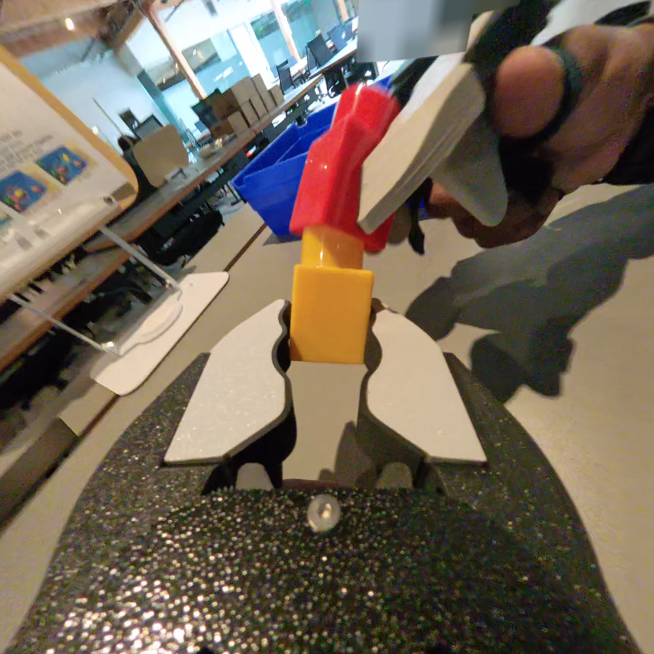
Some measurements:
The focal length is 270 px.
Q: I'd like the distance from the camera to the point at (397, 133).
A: Roughly 0.090 metres.
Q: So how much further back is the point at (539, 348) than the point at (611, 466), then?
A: Roughly 0.046 metres.
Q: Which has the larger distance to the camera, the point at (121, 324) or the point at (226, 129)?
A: The point at (121, 324).
